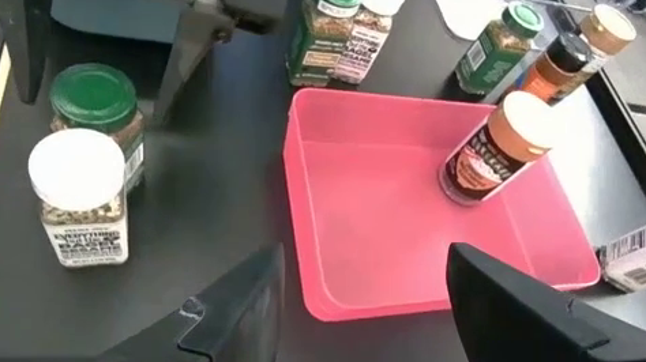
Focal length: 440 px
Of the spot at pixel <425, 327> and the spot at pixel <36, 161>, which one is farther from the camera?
The spot at pixel <425, 327>.
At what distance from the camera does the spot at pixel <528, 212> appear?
43.9 centimetres.
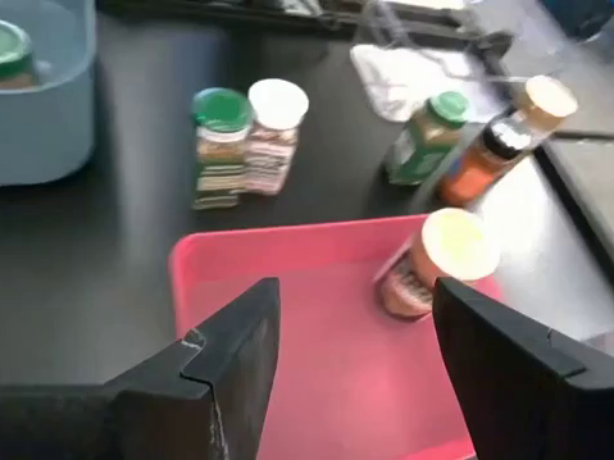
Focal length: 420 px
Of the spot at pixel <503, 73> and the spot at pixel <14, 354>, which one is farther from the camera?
The spot at pixel <503, 73>.
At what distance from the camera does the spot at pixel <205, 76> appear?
48.0 centimetres.
